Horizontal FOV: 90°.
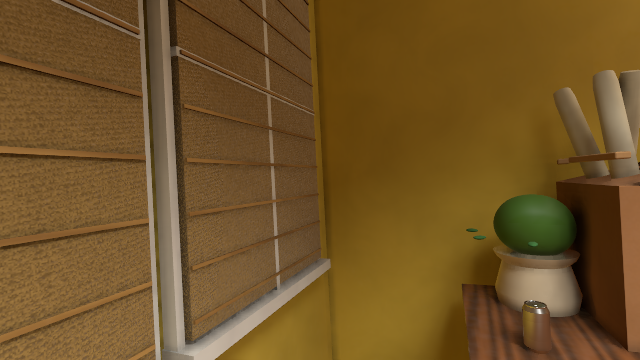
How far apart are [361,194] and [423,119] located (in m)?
0.520

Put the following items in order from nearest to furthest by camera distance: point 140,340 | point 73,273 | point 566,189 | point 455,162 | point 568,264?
point 73,273
point 140,340
point 568,264
point 566,189
point 455,162

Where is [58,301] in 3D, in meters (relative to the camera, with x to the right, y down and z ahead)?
(-0.441, 0.205, 0.545)

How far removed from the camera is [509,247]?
1.238 metres

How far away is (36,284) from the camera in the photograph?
20.38 inches

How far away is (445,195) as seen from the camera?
1.660 metres

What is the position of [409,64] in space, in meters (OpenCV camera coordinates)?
(0.475, -0.613, 1.715)

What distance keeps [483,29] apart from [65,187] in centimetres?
177.6

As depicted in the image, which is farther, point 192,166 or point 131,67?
point 192,166

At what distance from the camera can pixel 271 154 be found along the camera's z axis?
1230 millimetres

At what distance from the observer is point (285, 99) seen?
1346 mm

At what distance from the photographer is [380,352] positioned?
1798 millimetres

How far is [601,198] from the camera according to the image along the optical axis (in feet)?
3.259

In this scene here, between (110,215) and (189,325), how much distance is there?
0.361 metres

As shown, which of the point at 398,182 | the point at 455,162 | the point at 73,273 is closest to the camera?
the point at 73,273

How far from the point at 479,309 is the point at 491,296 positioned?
16.3 cm

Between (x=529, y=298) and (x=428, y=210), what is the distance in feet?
2.069

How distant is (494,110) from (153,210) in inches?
60.41

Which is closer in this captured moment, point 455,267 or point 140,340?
point 140,340

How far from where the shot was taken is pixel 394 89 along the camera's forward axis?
174.6 centimetres

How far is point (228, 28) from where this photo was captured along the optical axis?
3.308 feet

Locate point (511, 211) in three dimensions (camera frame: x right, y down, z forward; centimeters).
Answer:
(70.6, 11.6, 119.1)

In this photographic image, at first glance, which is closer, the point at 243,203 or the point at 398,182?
the point at 243,203
